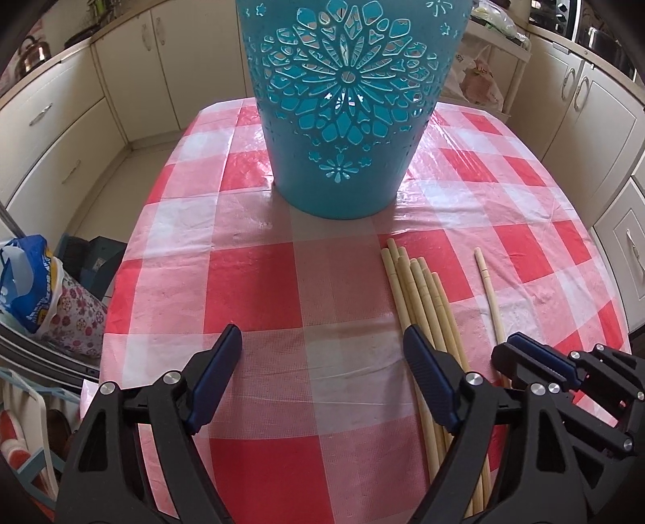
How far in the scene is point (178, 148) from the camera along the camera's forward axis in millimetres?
219

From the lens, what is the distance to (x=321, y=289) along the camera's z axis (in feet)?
0.462

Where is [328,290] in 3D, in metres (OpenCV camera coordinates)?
(0.004, 0.016, 0.141)

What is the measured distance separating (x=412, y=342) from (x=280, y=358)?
0.065m

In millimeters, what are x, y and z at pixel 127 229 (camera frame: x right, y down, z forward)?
(-714, -120, 707)

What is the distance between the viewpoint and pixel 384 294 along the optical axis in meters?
0.141

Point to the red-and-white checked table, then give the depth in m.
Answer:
(258,282), 0.142 m

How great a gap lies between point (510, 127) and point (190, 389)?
1205mm

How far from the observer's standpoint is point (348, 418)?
10.3 centimetres

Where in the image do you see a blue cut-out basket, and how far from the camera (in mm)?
(347,109), 97 mm

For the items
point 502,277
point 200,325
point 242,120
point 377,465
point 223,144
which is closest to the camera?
point 377,465

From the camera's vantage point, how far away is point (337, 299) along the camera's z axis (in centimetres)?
13.8

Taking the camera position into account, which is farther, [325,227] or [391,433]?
[325,227]

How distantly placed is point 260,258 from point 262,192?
2.36 inches

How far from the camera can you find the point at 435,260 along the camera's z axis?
15.4 centimetres

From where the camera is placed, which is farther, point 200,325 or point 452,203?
point 452,203

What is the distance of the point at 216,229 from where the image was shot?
0.161 m

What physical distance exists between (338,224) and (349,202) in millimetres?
19

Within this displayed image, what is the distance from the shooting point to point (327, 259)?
0.152 meters
